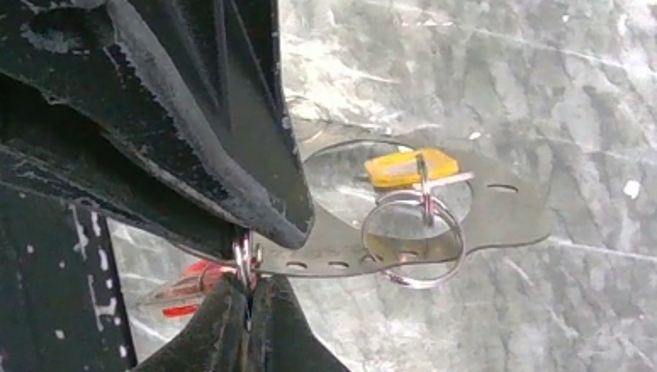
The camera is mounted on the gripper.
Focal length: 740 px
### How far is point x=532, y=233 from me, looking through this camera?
The range from the camera to point x=532, y=233 is 31.7 centimetres.

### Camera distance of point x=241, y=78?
Along the camera's viewing axis, point x=241, y=78 is 12.0 centimetres out.

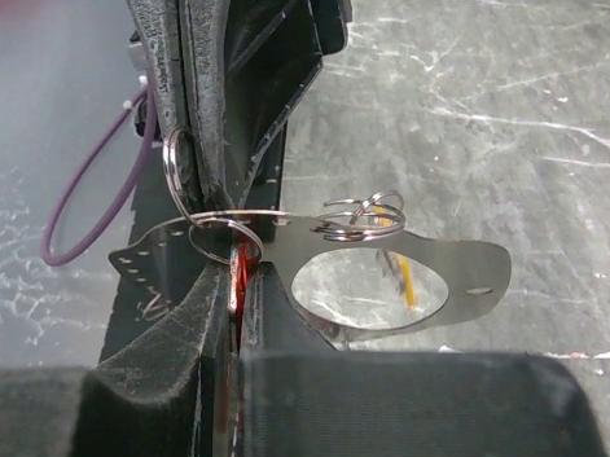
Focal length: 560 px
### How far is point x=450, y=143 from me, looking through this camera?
The range from the camera to point x=450, y=143 is 42.3 centimetres.

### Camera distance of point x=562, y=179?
Along the camera's viewing axis, point x=562, y=179 is 38.6 centimetres out.

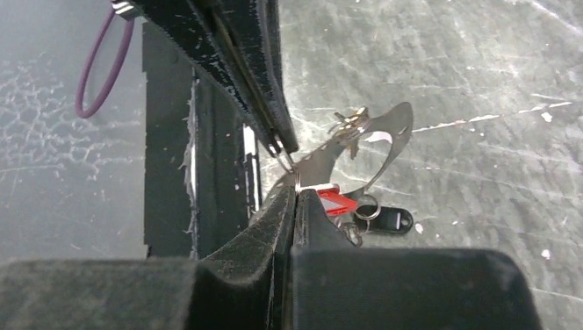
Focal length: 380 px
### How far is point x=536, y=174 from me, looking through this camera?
The range from the camera to point x=536, y=174 is 29.5 centimetres.

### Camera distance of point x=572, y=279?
Along the camera's viewing axis, point x=572, y=279 is 27.1 centimetres out.

